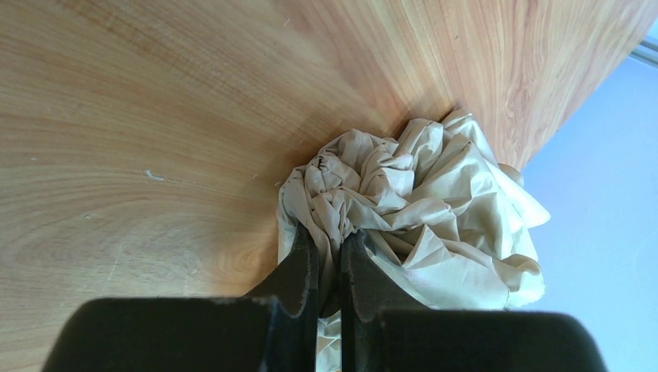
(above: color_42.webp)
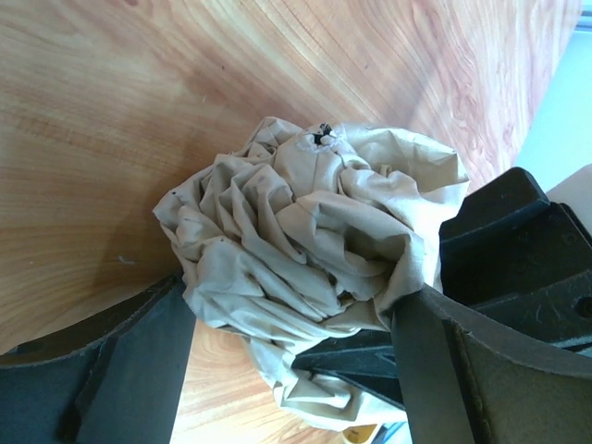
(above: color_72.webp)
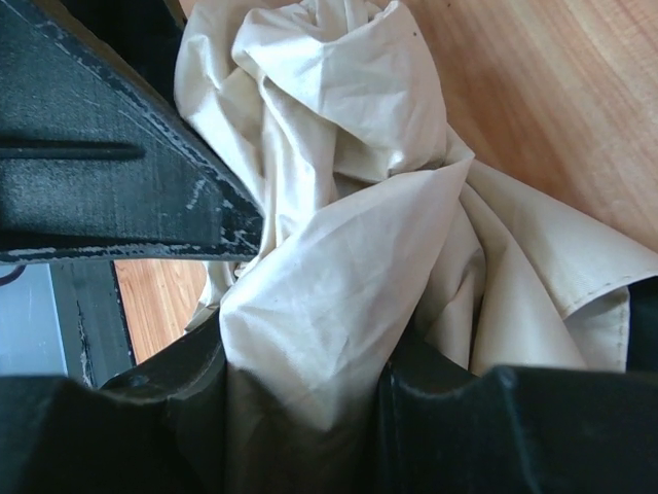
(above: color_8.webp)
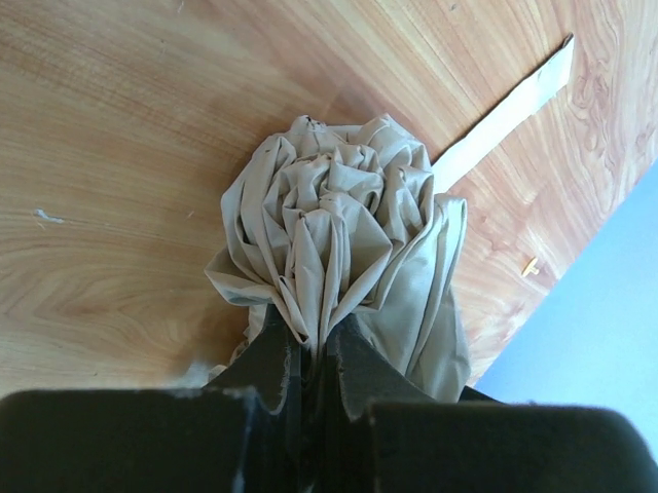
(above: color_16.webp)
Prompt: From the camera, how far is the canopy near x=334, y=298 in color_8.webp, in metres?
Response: 0.081

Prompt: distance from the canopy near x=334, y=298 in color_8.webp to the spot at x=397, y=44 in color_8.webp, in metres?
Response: 0.052

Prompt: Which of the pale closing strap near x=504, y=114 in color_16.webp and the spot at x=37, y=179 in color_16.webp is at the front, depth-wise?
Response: spot at x=37, y=179 in color_16.webp

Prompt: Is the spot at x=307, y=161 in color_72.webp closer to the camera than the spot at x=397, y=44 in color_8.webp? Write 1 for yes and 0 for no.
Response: 0

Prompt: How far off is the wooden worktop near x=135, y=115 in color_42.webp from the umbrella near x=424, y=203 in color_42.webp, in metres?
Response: 0.110

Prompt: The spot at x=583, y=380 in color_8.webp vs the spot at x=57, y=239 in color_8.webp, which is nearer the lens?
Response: spot at x=583, y=380 in color_8.webp

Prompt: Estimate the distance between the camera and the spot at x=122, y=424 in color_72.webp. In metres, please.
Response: 0.083

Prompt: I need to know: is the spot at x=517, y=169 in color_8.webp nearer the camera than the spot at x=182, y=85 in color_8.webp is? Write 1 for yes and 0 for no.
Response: 0

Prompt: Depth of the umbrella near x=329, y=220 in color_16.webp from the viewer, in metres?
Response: 0.111

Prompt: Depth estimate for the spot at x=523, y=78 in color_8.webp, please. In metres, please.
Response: 0.121

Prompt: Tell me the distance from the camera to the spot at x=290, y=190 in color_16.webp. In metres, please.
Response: 0.120

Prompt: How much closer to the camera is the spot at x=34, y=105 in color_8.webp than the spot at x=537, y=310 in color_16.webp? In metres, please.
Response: 0.598

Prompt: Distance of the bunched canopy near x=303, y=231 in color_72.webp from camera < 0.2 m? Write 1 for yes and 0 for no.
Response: 1

